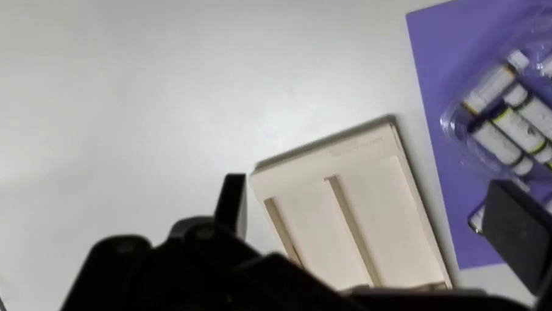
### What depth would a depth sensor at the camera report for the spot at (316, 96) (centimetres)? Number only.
52.7

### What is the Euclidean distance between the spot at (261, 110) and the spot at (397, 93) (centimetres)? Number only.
16.2

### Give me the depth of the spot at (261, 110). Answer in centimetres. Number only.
54.4

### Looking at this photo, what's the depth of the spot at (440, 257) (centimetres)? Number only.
54.0

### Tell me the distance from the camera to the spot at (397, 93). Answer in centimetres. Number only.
51.0

